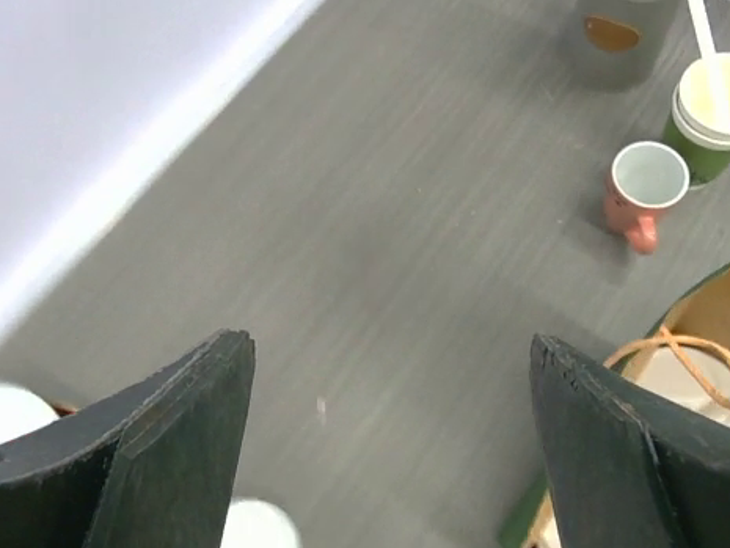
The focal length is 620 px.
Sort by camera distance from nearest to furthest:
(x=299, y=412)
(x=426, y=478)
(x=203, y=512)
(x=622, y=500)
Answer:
(x=622, y=500) → (x=203, y=512) → (x=426, y=478) → (x=299, y=412)

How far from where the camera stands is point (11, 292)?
2.271 ft

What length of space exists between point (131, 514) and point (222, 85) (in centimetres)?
74.5

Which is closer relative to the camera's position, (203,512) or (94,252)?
(203,512)

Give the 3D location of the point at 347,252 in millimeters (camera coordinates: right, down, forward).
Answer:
(-17, -23, 657)

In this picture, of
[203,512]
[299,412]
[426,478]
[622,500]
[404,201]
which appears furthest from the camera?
[404,201]

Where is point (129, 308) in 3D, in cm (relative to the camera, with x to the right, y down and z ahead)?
(-24.8, 3.6, 66.8)

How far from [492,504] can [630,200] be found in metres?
0.298

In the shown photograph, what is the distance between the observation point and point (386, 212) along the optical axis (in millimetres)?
668

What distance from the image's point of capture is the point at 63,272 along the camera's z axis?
2.286 feet

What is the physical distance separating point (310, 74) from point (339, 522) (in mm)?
509

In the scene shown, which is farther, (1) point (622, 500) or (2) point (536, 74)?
(2) point (536, 74)

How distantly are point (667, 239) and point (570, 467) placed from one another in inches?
22.52

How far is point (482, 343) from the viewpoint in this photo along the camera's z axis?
1.966ft

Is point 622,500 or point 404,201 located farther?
point 404,201

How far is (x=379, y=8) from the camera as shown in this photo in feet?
2.566

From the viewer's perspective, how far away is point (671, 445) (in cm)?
7.7

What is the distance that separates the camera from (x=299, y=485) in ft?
1.881

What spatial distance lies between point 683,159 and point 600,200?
0.309ft

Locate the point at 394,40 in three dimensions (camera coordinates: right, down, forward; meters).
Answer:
(0.038, -0.290, 0.759)

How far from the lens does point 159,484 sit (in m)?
0.093

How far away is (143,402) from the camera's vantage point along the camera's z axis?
0.099m

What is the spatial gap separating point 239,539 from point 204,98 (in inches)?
19.80
